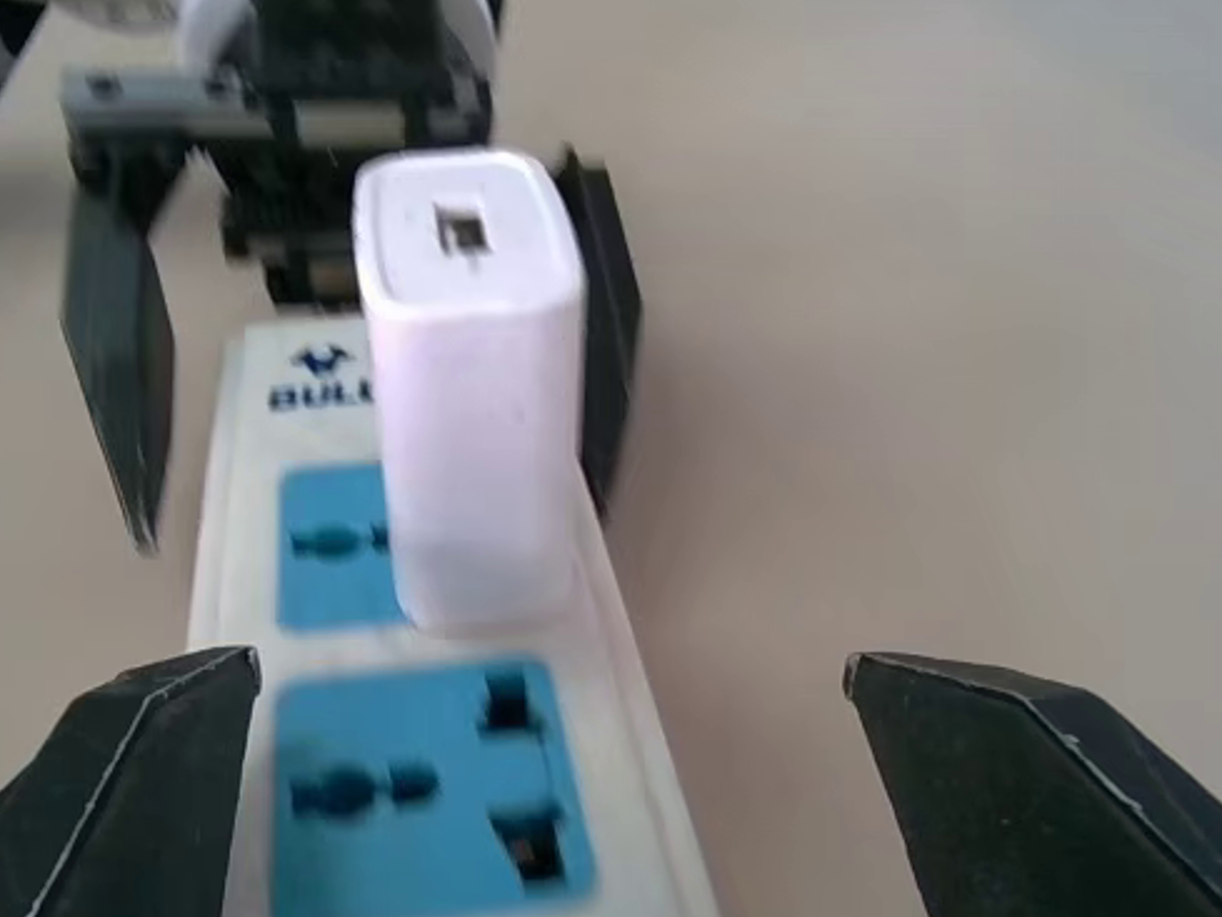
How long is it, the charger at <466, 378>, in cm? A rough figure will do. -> Maybe 6 centimeters.
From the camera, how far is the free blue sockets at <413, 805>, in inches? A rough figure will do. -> It's 4 inches away.
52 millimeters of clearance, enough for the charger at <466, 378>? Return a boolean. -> true
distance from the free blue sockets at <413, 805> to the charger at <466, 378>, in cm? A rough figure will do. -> It comes to 5 centimeters.
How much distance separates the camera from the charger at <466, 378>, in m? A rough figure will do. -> It's roughly 0.11 meters from the lens.
